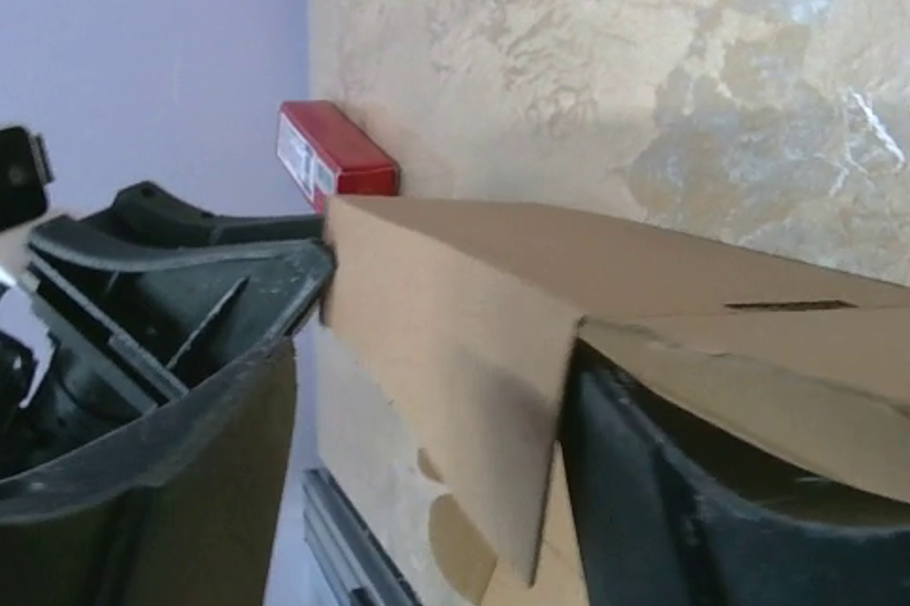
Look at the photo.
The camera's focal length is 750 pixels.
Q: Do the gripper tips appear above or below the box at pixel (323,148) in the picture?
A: Below.
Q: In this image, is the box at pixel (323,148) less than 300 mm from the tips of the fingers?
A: No.
